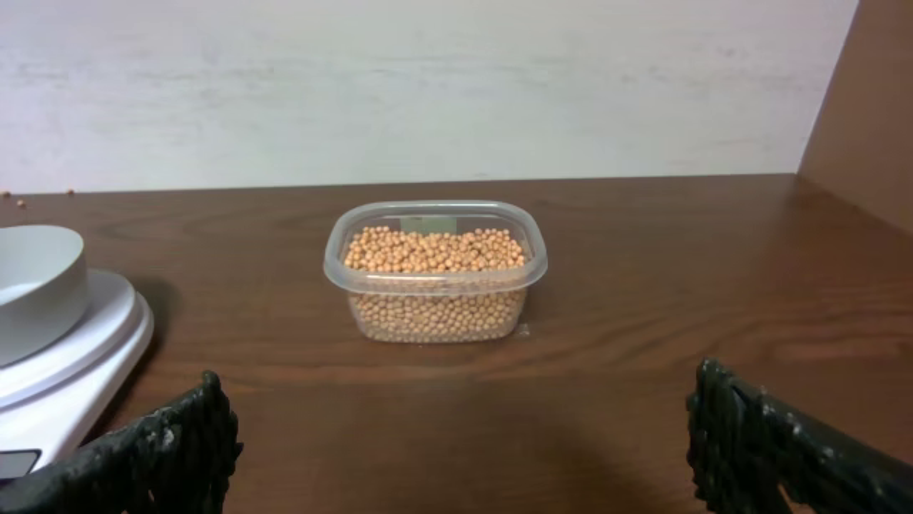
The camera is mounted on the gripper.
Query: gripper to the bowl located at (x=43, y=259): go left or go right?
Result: Left
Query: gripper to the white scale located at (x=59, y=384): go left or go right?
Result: Left
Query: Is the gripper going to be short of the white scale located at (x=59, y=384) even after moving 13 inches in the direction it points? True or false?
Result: False
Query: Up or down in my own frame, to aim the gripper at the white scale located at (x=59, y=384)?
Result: Down
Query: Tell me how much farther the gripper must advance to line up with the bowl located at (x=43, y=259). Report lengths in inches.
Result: 8.9 inches
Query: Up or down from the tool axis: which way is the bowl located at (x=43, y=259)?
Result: Down
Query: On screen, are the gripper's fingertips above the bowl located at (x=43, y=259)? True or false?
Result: False
